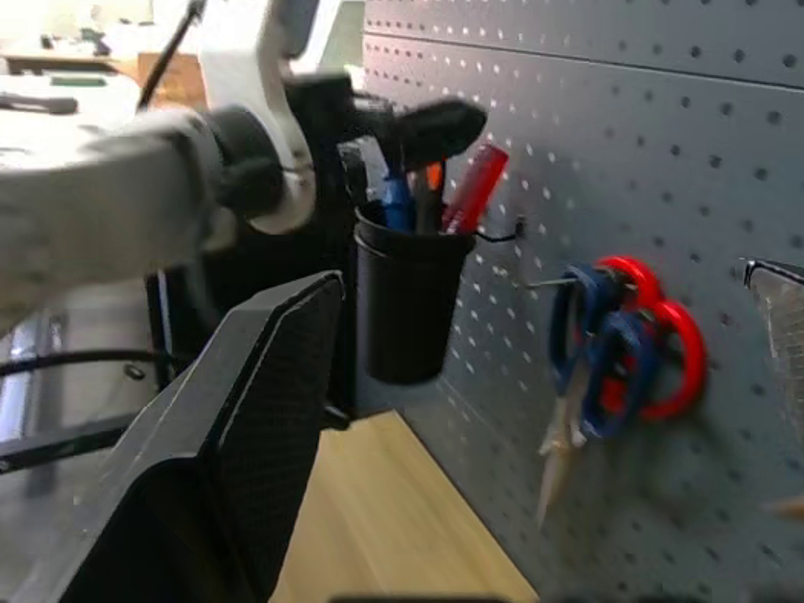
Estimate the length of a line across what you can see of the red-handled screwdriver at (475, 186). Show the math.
True size ≈ 6.1 cm
Edges: (454, 232), (494, 146)
Size in the image = √((494 - 454)² + (232 - 146)²) = 95 px
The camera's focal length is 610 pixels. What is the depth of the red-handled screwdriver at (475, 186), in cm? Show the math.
Depth = focal length × true size / size in the image = 610 × 6.1 / 95 = 39.2 cm
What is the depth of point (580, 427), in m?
0.38
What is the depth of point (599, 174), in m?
0.34
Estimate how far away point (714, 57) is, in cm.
27.1
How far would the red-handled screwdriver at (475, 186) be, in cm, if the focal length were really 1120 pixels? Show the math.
Depth = focal length × true size / size in the image = 1120 × 6.1 / 95 = 71.9 cm
